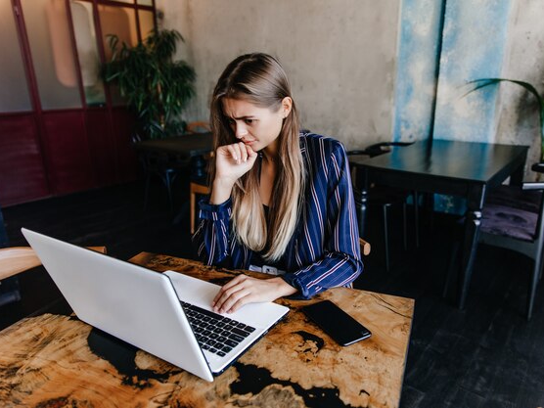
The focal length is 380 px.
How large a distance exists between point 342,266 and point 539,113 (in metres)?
2.85

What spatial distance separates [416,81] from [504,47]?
2.39ft

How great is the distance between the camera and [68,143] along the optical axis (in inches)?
188

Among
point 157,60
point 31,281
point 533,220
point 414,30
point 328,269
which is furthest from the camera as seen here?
point 157,60

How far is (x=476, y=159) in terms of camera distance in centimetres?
240

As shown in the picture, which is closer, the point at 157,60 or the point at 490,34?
the point at 490,34

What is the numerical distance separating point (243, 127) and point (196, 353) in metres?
0.72

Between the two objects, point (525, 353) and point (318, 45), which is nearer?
point (525, 353)

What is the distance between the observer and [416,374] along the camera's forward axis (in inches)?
66.8

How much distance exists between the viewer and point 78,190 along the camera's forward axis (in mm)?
4966

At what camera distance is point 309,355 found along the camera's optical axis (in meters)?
0.74

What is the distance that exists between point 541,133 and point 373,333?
282 cm

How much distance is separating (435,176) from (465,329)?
0.83 metres

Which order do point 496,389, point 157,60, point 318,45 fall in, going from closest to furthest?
point 496,389 → point 318,45 → point 157,60

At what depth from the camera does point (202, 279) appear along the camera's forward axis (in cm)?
105

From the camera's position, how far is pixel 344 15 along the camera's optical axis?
368 cm

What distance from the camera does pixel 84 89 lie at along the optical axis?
4.80 meters

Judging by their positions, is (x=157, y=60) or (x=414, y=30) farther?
(x=157, y=60)

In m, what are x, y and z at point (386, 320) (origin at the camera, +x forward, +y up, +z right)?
(0.84, -0.26, 0.26)

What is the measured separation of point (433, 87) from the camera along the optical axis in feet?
10.9

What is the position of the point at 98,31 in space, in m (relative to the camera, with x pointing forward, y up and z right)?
(4.74, 2.12, -2.13)

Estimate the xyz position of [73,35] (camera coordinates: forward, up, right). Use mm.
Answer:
(4543, 1981, -2329)

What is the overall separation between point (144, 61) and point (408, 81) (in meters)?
3.17
